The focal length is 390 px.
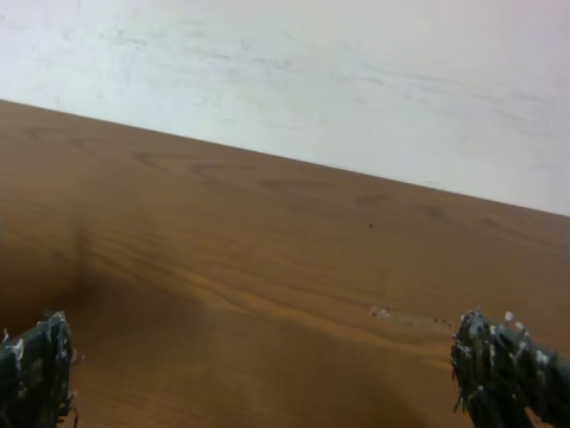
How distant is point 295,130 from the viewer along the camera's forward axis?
1.977 feet

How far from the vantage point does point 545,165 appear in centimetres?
56.7

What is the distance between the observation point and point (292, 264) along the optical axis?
39.2 centimetres

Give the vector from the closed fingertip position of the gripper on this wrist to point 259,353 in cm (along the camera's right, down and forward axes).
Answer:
(-1.2, 7.1, 19.8)

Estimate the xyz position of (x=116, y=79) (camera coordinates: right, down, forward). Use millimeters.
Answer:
(-278, -223, 614)

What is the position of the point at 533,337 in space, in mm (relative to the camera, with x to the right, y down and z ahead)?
(220, 109, 359)

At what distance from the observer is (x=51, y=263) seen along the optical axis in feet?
1.10

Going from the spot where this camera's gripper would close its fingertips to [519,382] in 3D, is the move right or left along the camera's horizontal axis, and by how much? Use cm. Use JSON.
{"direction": "right", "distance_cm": 5.2}

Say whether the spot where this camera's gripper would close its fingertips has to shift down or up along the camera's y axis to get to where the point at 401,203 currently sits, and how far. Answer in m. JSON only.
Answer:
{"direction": "up", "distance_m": 0.048}

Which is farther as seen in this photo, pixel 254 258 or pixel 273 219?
pixel 273 219

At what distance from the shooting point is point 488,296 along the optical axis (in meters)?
0.40

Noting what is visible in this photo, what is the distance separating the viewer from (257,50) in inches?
21.98

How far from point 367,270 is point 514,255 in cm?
20.1

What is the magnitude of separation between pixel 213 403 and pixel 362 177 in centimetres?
42.5

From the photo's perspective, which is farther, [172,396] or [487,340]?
[172,396]

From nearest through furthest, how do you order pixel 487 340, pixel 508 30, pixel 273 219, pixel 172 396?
pixel 487 340, pixel 172 396, pixel 273 219, pixel 508 30

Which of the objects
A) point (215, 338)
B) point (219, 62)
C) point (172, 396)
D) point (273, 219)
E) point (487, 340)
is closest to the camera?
point (487, 340)

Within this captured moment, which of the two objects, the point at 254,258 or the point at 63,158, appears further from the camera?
the point at 63,158

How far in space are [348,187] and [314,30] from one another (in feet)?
0.73

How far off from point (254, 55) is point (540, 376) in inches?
22.15

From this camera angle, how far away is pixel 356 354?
308 mm

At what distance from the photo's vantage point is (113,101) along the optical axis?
2.081 ft

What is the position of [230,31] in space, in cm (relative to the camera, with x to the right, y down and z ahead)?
(-7.9, -26.5, 55.2)

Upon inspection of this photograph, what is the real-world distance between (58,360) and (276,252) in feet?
1.05

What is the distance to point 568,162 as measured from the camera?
56.0 cm

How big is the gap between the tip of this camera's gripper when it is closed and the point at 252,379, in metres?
0.20

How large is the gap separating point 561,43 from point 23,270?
653 mm
